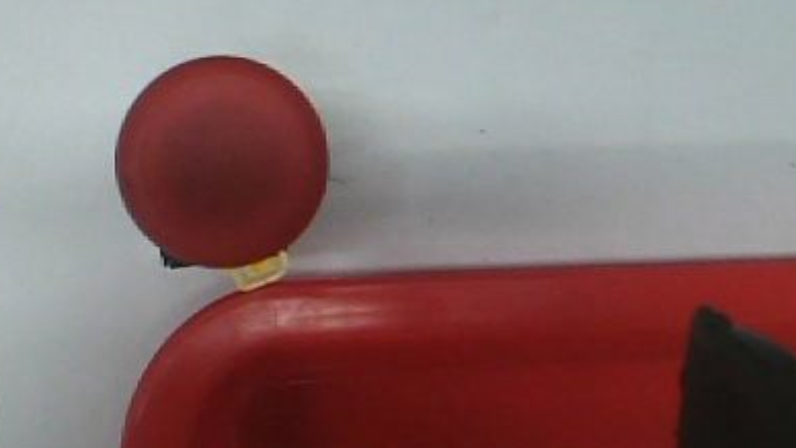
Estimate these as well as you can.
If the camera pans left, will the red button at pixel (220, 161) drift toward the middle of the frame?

yes

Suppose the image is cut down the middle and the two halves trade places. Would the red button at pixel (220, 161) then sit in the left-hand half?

no

